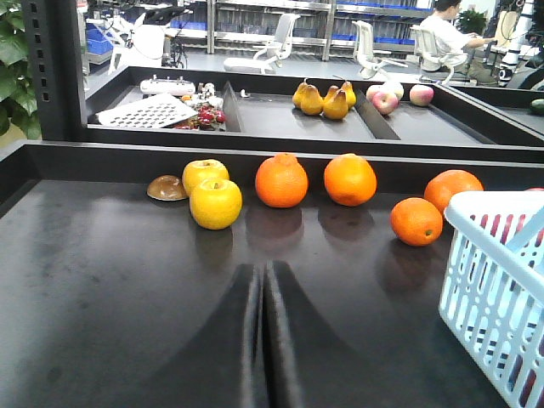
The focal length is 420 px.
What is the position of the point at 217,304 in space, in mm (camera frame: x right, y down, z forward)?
(-54, 151, 518)

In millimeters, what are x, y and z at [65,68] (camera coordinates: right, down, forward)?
(-368, -214, 797)

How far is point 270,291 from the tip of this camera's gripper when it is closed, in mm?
22

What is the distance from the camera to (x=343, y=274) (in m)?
0.592

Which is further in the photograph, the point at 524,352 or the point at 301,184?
the point at 301,184

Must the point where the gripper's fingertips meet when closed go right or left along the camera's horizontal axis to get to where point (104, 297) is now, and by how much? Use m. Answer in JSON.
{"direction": "left", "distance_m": 0.189}

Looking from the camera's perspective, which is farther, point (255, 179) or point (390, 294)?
point (255, 179)

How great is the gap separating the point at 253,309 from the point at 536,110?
6.144ft

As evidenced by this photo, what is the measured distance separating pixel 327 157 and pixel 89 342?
0.534 meters

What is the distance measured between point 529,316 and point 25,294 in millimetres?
533

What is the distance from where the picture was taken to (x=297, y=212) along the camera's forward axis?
2.482ft

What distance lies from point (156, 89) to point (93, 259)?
3.035 feet

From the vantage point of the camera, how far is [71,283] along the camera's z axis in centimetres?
53.1

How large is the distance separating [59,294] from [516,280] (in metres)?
0.489

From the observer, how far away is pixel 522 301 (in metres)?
0.369

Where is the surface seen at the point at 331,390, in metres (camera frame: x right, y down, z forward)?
(0.010, 0.030, 0.061)

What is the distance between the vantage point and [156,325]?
0.477 metres

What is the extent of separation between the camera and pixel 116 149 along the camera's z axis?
0.791 meters

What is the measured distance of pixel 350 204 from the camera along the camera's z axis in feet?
2.540

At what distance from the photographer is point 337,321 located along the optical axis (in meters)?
0.504

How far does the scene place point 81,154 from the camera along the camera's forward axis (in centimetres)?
79.0

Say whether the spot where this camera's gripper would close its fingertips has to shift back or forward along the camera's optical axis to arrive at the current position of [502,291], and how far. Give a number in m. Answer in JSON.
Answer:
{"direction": "forward", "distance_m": 0.271}

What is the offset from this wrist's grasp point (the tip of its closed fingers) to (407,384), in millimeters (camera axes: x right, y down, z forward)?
(149, 175, 307)

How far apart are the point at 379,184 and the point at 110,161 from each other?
1.738 ft

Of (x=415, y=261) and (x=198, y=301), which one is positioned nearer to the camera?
(x=198, y=301)

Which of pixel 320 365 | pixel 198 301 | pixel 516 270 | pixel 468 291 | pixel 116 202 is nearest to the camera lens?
pixel 320 365

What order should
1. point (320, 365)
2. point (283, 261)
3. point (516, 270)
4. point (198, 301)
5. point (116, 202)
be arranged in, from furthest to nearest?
point (116, 202) > point (283, 261) > point (198, 301) > point (516, 270) > point (320, 365)
